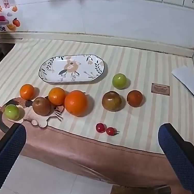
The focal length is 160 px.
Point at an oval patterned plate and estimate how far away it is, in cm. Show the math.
Pixel: (47, 68)
Edges: (39, 70), (105, 67)
Span in the image = √((105 − 39)² + (70 − 67)²) = 66 px
Physical span ≈ 28.1 cm
Depth = focal length × physical span ÷ span in the image = 160 × 28.1 ÷ 66 = 68.1 cm
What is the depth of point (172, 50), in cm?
68.1
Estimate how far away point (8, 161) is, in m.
0.08
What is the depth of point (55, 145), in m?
0.46
